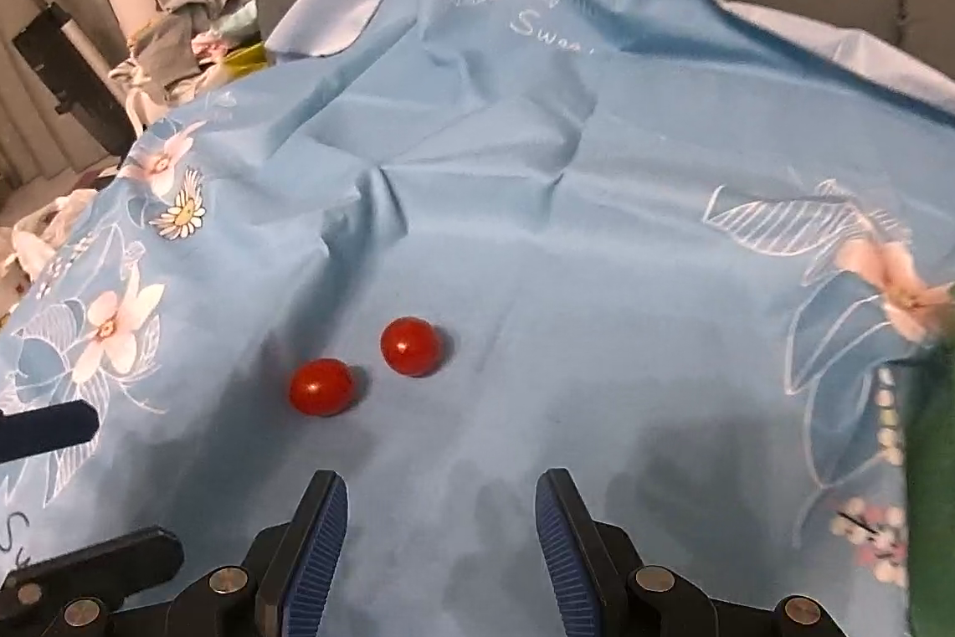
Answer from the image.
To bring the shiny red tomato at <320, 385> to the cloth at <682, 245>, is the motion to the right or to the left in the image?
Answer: right
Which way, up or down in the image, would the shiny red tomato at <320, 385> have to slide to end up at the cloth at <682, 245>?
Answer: up
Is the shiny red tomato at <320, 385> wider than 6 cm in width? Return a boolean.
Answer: false
